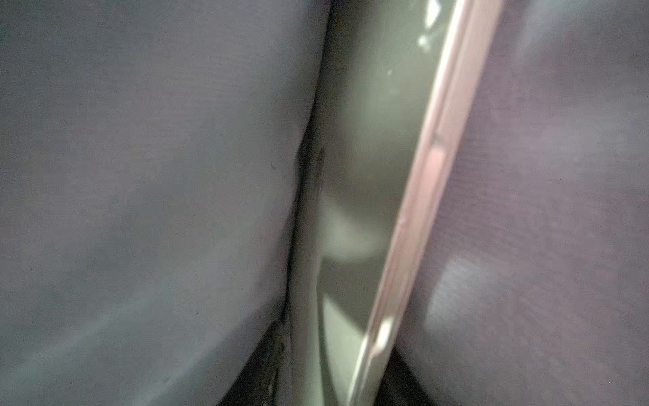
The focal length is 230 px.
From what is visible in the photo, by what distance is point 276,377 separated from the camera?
88 mm

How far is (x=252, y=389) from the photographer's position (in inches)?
2.41

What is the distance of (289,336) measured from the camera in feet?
0.452

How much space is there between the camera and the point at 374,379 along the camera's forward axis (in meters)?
0.063

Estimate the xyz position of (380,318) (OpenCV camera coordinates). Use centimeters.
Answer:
(1.4, 2.6, 5.5)

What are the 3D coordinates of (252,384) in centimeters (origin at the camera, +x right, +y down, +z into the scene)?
(-1.9, 4.7, 6.3)

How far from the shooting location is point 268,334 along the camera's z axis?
0.082 meters

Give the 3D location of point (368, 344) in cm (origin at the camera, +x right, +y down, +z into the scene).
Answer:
(1.2, 3.4, 5.9)

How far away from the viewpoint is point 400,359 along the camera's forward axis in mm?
76

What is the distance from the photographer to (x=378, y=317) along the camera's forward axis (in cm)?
5.5

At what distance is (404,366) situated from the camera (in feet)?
0.226

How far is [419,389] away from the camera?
2.47 inches
